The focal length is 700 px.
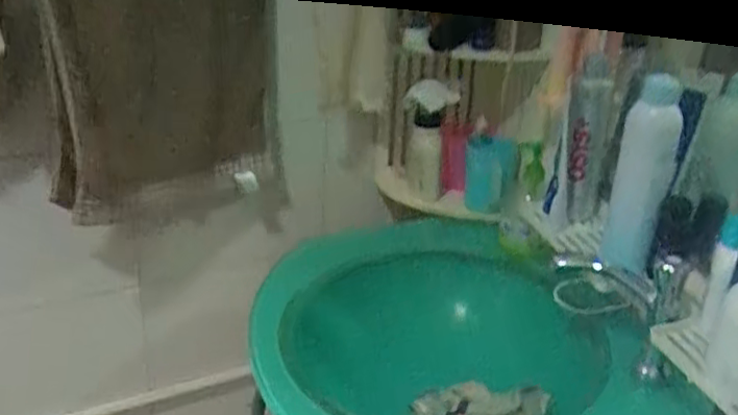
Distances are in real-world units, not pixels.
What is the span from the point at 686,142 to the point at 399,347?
50.6 centimetres

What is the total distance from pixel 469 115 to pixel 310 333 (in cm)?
49.3

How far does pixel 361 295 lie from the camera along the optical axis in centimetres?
104.1

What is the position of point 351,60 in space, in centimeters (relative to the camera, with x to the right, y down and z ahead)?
(-2.9, -24.9, 118.7)

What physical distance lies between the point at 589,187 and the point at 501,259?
18.2cm

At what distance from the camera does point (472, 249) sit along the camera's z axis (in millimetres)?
1042

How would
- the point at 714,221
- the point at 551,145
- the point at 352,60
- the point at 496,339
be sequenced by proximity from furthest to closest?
the point at 352,60, the point at 496,339, the point at 551,145, the point at 714,221

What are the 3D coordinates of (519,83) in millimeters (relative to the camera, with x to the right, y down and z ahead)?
(226, -185, 1047)

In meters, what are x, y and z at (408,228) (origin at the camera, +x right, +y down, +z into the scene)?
(0.060, 0.033, 1.065)

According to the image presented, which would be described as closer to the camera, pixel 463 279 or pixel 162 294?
pixel 463 279

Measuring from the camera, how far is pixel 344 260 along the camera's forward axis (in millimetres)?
1005

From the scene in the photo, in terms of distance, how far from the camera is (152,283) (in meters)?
1.119

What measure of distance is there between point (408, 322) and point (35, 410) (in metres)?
0.717

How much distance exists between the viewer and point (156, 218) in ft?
3.185

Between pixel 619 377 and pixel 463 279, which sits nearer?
pixel 619 377

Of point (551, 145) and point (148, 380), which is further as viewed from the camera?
point (148, 380)

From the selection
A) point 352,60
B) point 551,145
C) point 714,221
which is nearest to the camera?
point 714,221

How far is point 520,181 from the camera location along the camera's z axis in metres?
1.070

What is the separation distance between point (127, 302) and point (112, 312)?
1.23 inches

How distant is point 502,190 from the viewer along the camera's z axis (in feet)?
3.600

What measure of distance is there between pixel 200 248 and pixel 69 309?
0.232 m

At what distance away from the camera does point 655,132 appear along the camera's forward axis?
0.758 metres

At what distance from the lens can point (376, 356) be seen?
107.7cm
